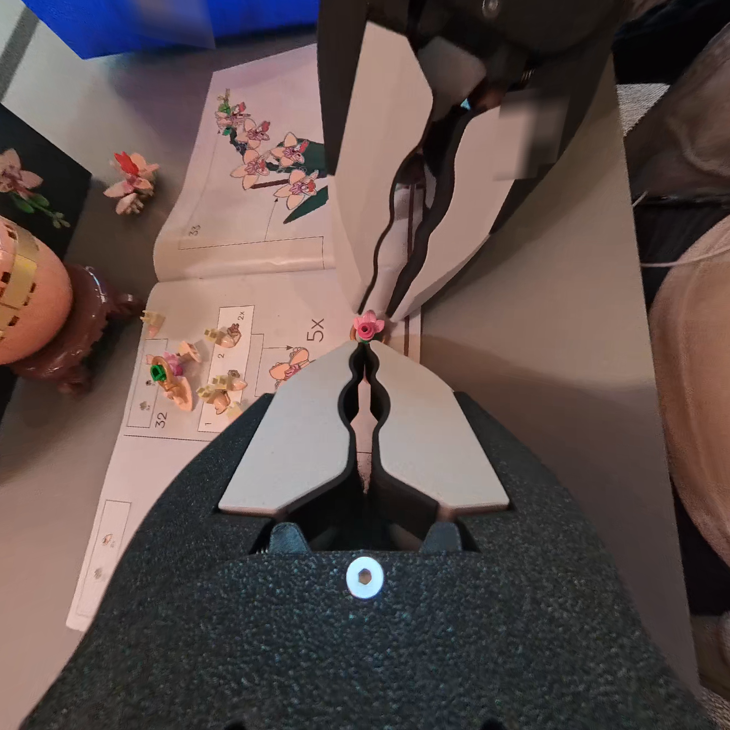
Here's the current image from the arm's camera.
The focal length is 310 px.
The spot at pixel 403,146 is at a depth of 105 millimetres.
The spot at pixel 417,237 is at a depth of 133 millimetres.
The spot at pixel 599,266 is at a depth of 142 millimetres.
